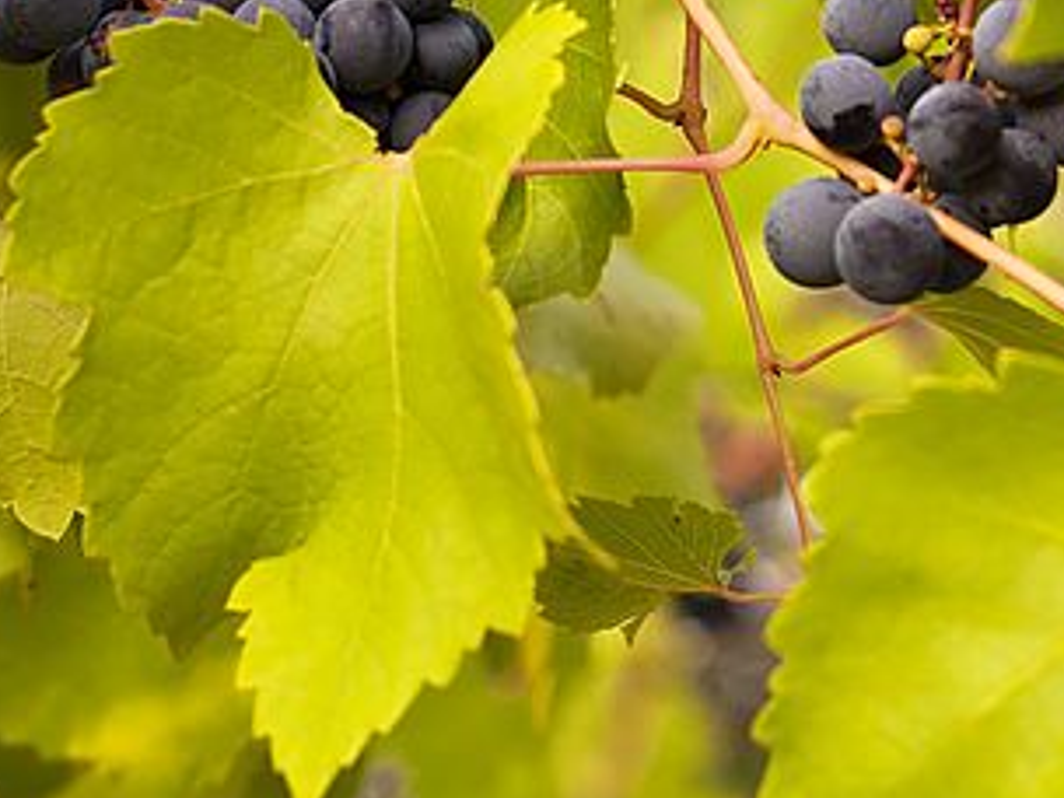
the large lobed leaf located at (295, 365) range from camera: 0.652m
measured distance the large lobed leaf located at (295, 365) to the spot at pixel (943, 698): 0.120m
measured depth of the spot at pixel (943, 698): 0.605m
